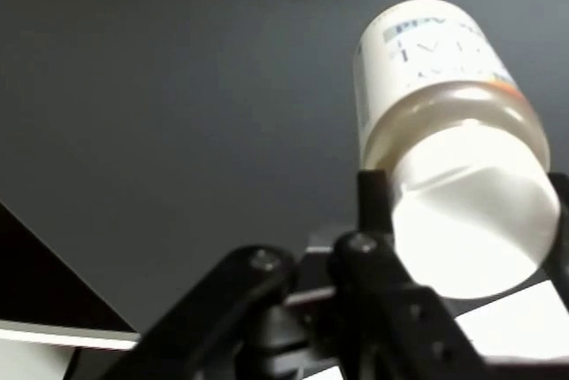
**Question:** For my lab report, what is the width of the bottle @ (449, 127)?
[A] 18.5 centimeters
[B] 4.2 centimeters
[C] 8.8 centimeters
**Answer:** [B]

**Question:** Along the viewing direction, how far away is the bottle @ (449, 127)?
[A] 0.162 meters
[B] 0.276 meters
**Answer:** [A]

